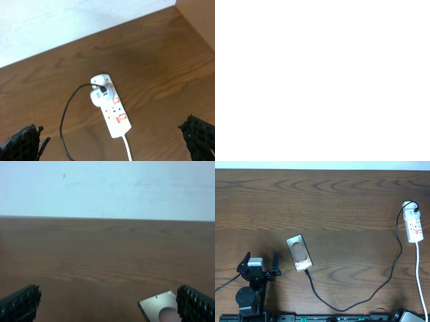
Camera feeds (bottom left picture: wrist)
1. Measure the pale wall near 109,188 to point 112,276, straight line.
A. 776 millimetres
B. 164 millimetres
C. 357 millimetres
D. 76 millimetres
C.
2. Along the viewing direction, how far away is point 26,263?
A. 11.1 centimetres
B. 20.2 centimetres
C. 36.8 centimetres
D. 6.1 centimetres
C.
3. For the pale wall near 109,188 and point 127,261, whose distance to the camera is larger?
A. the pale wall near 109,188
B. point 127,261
A.
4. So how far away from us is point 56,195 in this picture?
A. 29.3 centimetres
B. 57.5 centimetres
B.
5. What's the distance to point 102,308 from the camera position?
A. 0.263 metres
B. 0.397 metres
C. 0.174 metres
A.
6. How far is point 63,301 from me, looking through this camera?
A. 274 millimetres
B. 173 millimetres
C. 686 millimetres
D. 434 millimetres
A.
